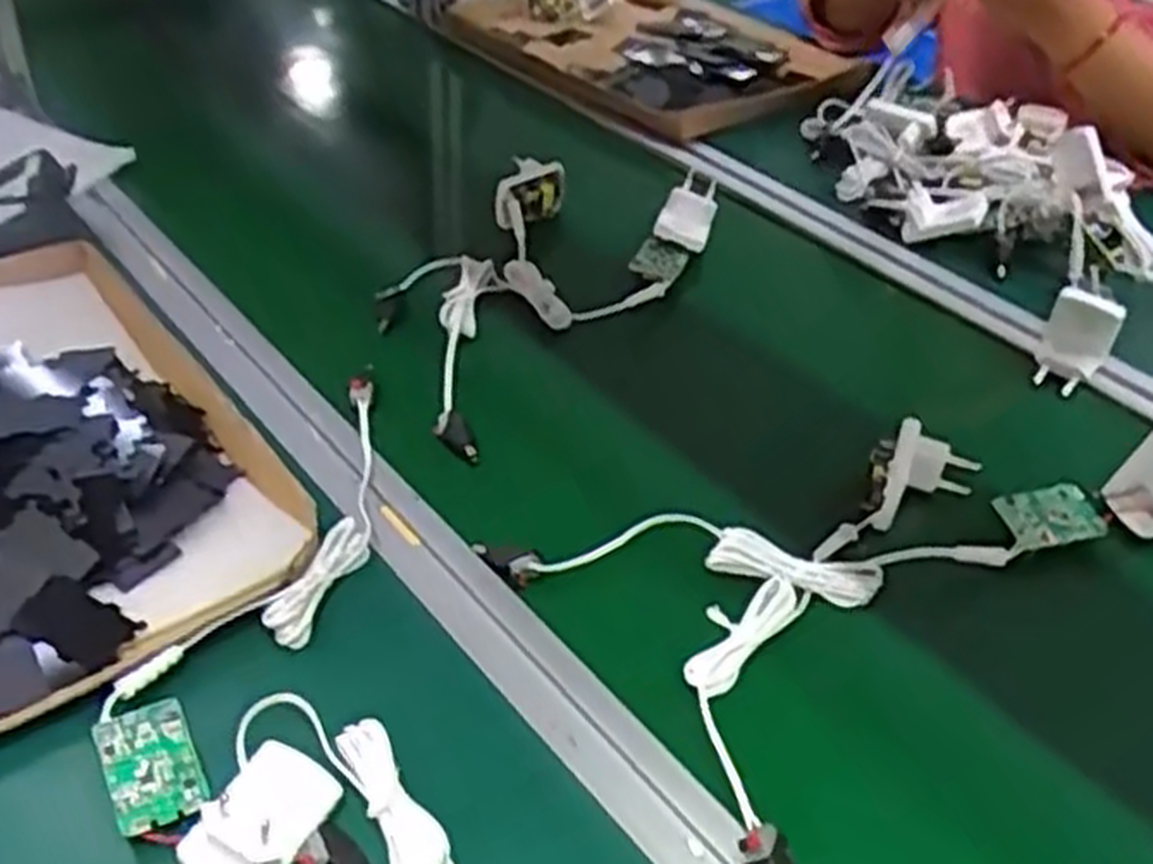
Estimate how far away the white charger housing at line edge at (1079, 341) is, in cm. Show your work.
Endpoints: (1105, 296), (1062, 396)
True span ≈ 6.7 cm
Apparent span = √((1105 − 1062)² + (396 − 296)²) = 109 px
Focal length ≈ 1140 px
Depth = focal length × true span ÷ apparent span = 1140 × 6.7 ÷ 109 = 70.1 cm
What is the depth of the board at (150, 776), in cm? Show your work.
Endpoints: (132, 710), (169, 825)
True span ≈ 4.9 cm
Apparent span = √((169 − 132)² + (825 − 710)²) = 121 px
Depth = focal length × true span ÷ apparent span = 1140 × 4.9 ÷ 121 = 46.2 cm
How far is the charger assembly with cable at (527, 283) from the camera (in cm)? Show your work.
Endpoints: (434, 426), (714, 180)
True span ≈ 25.3 cm
Apparent span = √((714 − 434)² + (426 − 180)²) = 373 px
Depth = focal length × true span ÷ apparent span = 1140 × 25.3 ÷ 373 = 77.3 cm
